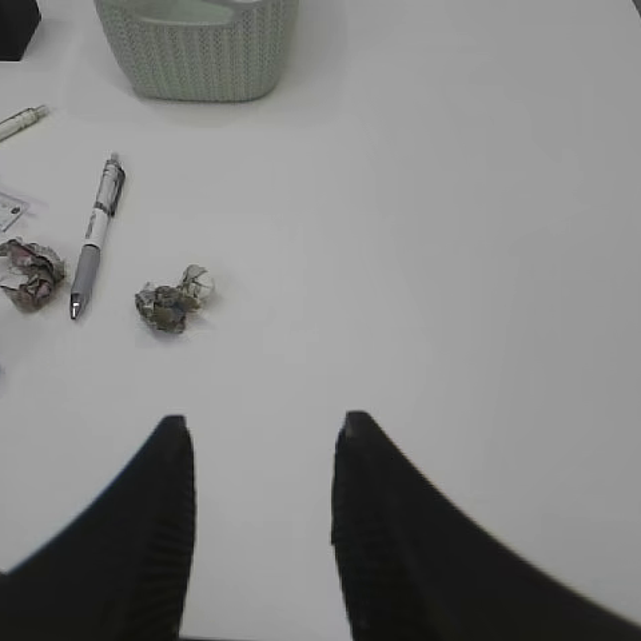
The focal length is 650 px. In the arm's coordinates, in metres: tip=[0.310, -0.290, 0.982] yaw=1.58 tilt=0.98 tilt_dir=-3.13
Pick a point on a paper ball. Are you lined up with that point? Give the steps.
Paper ball: at (176, 301)
Going straight down, the gripper lands at: (258, 598)
Error right in the image: about -0.046 m
Error up in the image: about 0.162 m
Image right, in the arm's axes = (cos(yaw), sin(yaw)) = (cos(1.58), sin(1.58)) = (-0.009, 1.000)
Image up, in the arm's axes = (-sin(yaw), cos(yaw)) = (-1.000, -0.009)
Move = error right * image right + error up * image up = -0.046 * (-0.009, 1.000) + 0.162 * (-1.000, -0.009) = (-0.162, -0.047) m
Target = tip + move = (0.310, -0.290) + (-0.162, -0.047) = (0.148, -0.337) m
Length of the move = sqrt((-0.162)^2 + (-0.047)^2) = 0.169 m
Lined up (within 0.02 m)? 0.169 >= 0.02, so no
